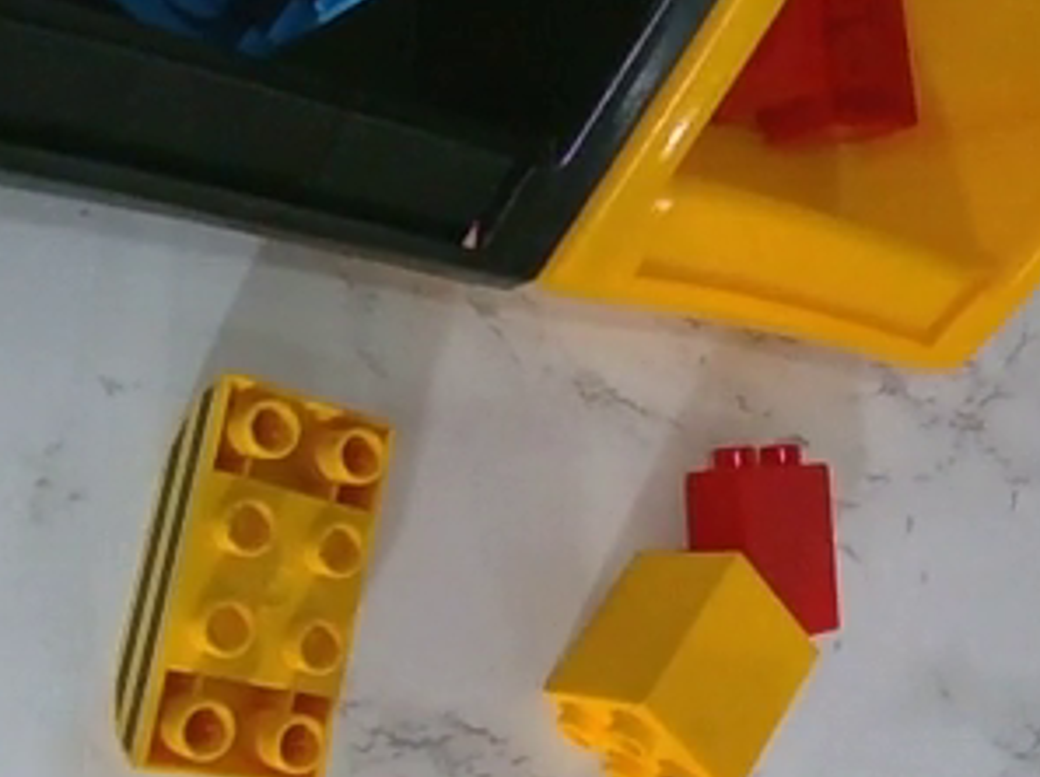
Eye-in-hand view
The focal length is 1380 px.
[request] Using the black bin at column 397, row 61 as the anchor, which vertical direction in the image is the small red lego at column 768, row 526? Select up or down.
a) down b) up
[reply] a
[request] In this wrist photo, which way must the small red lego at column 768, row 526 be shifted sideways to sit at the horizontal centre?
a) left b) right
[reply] a
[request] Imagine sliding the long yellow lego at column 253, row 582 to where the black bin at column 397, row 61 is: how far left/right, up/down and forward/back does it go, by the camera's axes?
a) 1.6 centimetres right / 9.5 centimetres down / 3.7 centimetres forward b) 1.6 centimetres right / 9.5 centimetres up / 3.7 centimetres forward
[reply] b
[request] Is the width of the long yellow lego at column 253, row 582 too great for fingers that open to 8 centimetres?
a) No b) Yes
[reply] a
